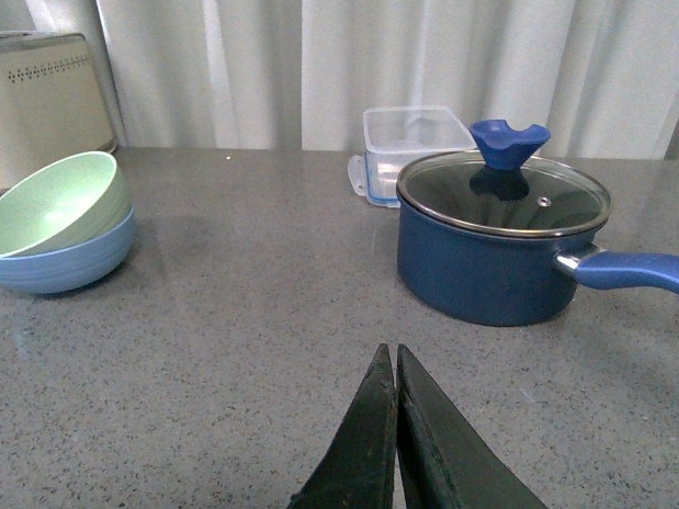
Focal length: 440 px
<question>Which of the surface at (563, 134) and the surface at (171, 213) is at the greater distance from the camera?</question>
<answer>the surface at (563, 134)</answer>
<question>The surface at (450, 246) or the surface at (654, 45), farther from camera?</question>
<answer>the surface at (654, 45)</answer>
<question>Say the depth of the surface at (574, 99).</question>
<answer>26.2 inches</answer>
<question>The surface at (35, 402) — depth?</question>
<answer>11.0 inches</answer>
